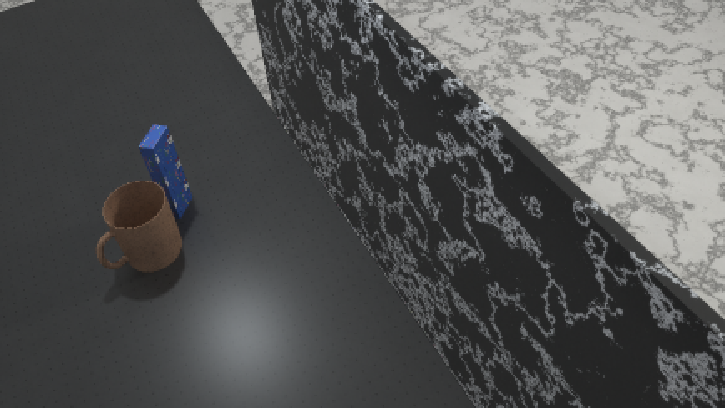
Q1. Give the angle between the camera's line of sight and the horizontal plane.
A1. 50 deg.

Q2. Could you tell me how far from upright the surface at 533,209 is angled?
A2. 0 deg.

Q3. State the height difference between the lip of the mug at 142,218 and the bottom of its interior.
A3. 10 centimetres.

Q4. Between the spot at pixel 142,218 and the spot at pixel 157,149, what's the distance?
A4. 14 centimetres.

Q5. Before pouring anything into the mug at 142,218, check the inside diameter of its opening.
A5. 9 centimetres.

